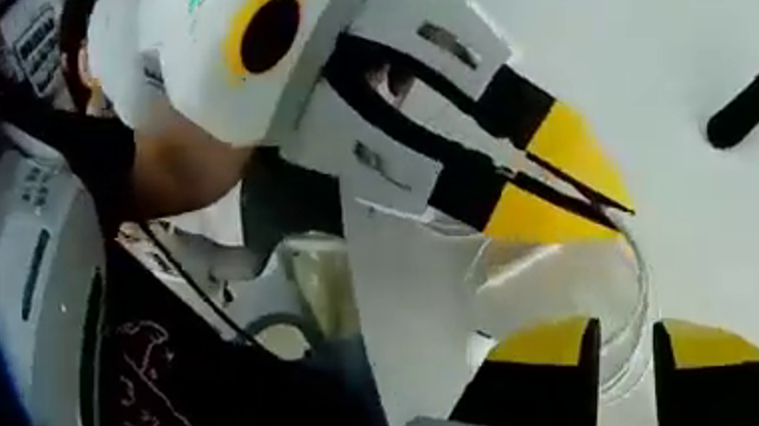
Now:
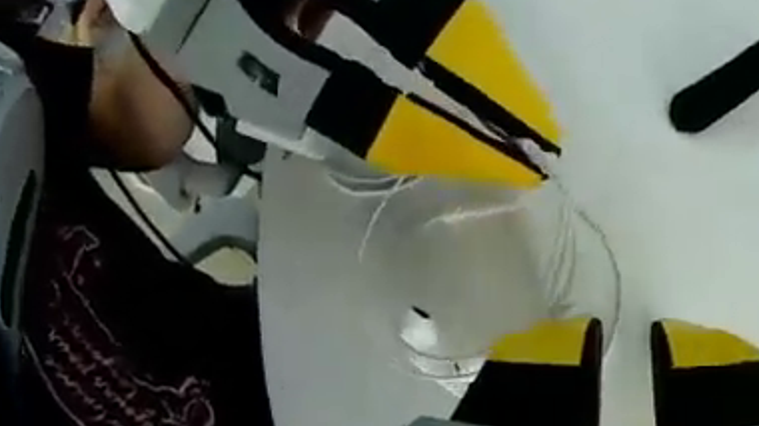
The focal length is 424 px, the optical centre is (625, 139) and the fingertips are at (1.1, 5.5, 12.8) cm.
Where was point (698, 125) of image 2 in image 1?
[730, 141]
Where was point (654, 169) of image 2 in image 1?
[693, 189]
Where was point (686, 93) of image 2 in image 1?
[718, 116]
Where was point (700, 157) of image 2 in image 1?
[731, 172]
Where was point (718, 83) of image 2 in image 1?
[740, 105]
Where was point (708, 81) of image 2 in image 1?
[733, 105]
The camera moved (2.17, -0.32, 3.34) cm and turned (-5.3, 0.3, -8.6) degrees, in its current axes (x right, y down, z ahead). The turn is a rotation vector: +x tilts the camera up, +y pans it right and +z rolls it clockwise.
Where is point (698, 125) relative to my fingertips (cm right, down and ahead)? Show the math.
Same point in image 1: (730, 141)
Lens distortion: small
Corrected for the turn = (730, 141) rotated by (5.3, -0.3, 8.6) degrees = (729, 117)
Shift in x = 729 - 698 = 31 px
Pixels from centre = 729 - 625 = 104 px
Depth = (focal length * move right - pixels from centre * move ahead) / shift = (424 * 2.17 - 104 * 3.34) / 31 = (920.08 - 347.36) / 31 = 572.72 / 31 = 18.5 cm
Right of the camera = (x - centre x) * depth / focal length = (698 - 625) * 18.5 / 424 = 3.2 cm
Down from the camera = (y - centre y) * depth / focal length = (125 - 139) * 18.5 / 424 = -0.6 cm
From the fingertips = (right, down, depth) - fingertips = (3.2, -0.6, 18.5) - (1.1, 5.5, 12.8) = (2.1, -6.1, 5.7) cm
If I closed now, would that point be between the fingertips? no
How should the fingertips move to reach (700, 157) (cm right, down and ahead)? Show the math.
Same point in image 1: (731, 172)
Lens distortion: too large to triangulate
Depth by eye ≈ 17.0 cm
Right of the camera = (x - centre x) * depth / focal length = (700 - 625) * 17.0 / 424 = 3.0 cm
Down from the camera = (y - centre y) * depth / focal length = (157 - 139) * 17.0 / 424 = 0.7 cm
From the fingertips = (right, down, depth) - fingertips = (3.0, 0.7, 17.0) - (1.1, 5.5, 12.8) = (1.9, -4.8, 4.2) cm
If I closed now, would that point be between the fingertips? no
